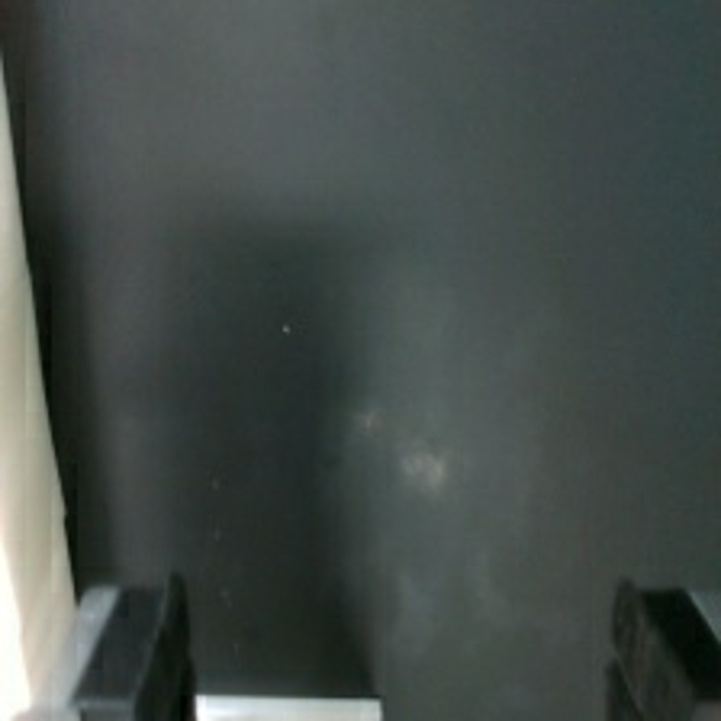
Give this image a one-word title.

Smudges

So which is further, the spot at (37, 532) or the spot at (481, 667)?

The spot at (481, 667), I'd say.

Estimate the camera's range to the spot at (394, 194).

Maybe 15.0 cm.

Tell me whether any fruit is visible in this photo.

No, there is no fruit in view.

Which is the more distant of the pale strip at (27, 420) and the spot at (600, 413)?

The spot at (600, 413) is deeper.

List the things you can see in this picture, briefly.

Dark surface, two gripper fingers, cream-coloured edge, white strip

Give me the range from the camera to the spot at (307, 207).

15.0 cm, roughly.

